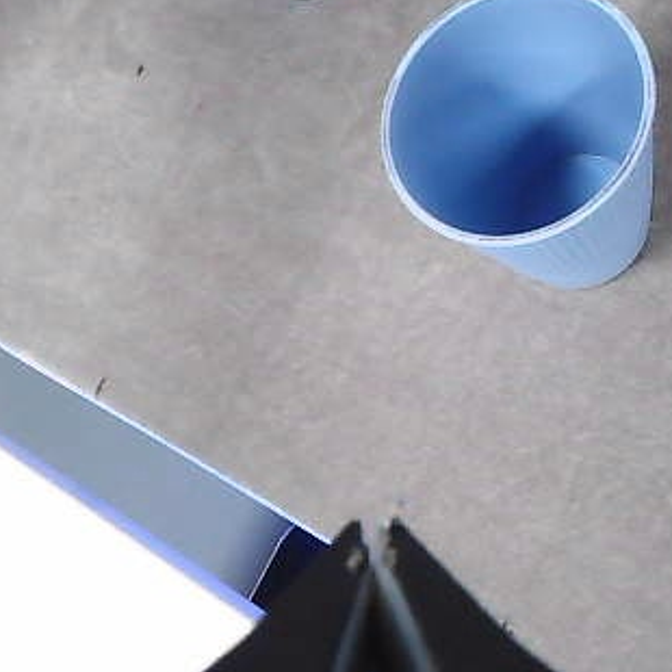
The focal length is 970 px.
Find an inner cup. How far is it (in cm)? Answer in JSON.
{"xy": [519, 100], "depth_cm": 33.5}
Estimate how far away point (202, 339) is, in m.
0.446
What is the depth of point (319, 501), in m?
0.410
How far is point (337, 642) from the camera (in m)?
0.096
